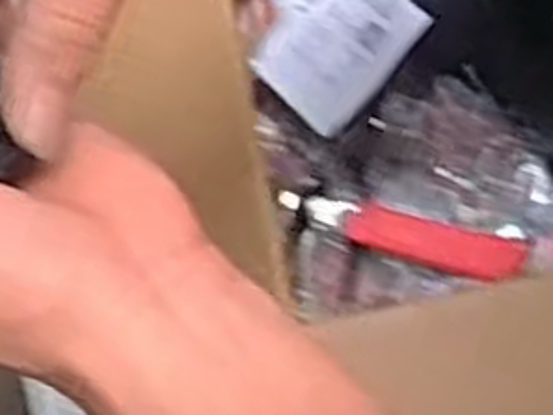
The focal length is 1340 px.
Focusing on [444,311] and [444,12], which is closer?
[444,311]

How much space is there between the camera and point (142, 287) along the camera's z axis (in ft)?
1.135

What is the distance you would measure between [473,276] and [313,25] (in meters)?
0.195

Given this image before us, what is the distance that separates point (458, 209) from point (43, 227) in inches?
23.01

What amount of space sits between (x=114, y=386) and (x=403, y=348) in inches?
16.45

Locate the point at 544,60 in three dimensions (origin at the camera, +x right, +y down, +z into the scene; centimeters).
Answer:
(17.6, -9.7, 87.6)

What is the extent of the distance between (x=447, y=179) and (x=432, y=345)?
0.183m

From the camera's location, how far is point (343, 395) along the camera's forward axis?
1.185 ft

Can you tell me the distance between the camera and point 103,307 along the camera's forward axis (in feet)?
1.115

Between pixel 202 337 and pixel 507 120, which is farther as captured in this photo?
pixel 507 120

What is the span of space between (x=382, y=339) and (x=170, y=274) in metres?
0.400

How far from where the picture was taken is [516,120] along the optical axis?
0.888 meters

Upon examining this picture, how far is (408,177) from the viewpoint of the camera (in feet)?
2.932

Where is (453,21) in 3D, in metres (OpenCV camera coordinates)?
(0.118, -0.125, 0.894)

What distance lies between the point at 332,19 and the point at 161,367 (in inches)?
22.23

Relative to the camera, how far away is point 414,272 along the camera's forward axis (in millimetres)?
856

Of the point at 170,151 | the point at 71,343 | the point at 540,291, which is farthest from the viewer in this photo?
the point at 170,151

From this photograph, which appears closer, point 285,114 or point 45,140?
point 45,140

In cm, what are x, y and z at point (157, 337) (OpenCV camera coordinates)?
(-3.0, 3.3, 34.3)

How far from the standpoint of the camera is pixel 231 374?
34.8 cm

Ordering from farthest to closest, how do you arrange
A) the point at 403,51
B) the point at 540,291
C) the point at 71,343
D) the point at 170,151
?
the point at 170,151
the point at 403,51
the point at 540,291
the point at 71,343

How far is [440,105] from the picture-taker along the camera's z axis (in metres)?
0.903

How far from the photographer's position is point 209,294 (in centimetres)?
35.5
